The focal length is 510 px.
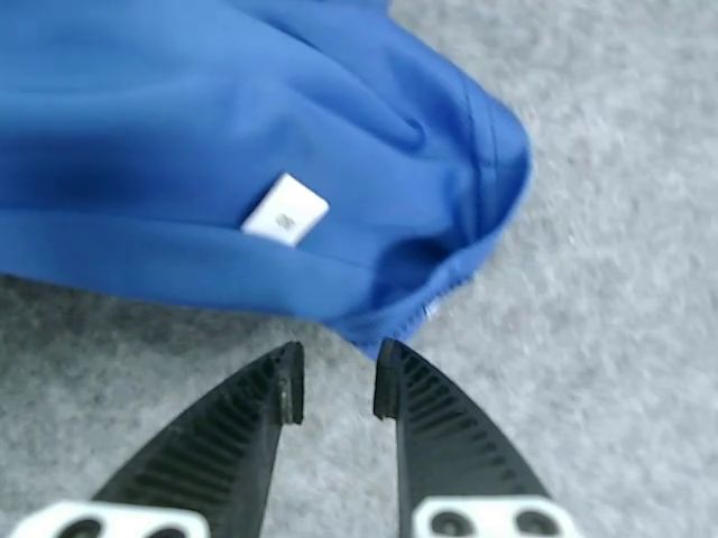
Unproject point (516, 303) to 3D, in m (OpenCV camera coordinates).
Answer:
(0.050, 0.012, 0.155)

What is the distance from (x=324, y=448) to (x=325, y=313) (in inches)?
1.98

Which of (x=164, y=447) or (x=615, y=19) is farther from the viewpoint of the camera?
(x=615, y=19)

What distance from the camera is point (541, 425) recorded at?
0.507 ft

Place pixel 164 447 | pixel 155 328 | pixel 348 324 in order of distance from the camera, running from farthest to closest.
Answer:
pixel 155 328 → pixel 348 324 → pixel 164 447

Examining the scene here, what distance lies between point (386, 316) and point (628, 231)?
0.087 meters

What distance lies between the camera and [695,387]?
0.519 ft

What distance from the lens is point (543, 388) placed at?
155 millimetres

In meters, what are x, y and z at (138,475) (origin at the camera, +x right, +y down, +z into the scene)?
(-0.035, 0.035, 0.083)

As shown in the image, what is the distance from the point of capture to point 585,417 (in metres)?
0.155

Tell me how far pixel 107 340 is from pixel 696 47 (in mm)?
202

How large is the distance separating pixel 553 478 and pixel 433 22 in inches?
5.63

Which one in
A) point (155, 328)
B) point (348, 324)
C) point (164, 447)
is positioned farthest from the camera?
point (155, 328)

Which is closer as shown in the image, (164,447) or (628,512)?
(164,447)

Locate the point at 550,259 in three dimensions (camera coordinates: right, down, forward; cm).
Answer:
(6.1, -0.1, 15.7)

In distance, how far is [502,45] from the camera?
6.21 inches

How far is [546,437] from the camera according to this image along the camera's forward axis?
6.08 inches

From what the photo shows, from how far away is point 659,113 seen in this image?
6.32 inches

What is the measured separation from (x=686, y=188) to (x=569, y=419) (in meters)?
0.081

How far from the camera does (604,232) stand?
158mm

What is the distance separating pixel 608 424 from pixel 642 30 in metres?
0.123

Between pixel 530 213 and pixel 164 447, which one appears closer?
pixel 164 447

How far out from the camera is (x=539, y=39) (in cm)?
15.9
